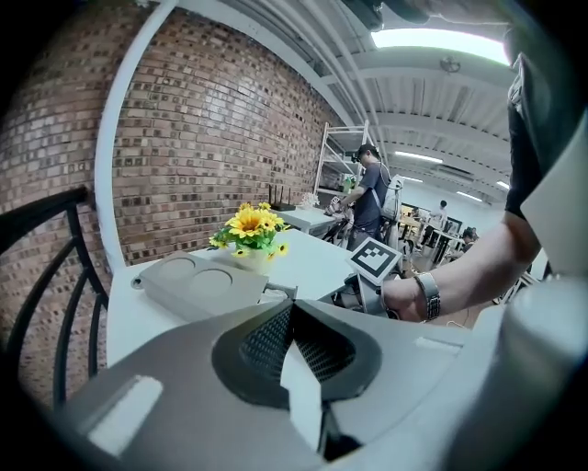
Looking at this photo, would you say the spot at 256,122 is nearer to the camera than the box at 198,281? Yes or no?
No.

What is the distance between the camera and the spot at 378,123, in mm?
2243 mm.

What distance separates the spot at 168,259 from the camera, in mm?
243 mm.

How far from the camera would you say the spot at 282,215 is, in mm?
1223 mm.

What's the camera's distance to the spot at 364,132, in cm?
141.6 cm.

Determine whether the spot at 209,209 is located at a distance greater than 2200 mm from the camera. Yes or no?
No.

